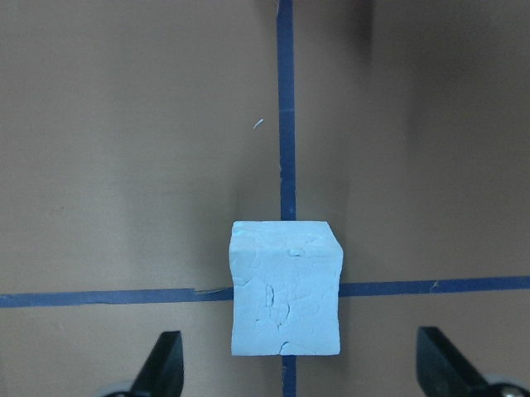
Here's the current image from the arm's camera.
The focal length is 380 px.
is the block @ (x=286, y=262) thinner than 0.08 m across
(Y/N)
Y
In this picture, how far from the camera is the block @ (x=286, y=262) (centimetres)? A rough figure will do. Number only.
19
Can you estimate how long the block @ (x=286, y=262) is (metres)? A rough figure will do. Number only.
0.08
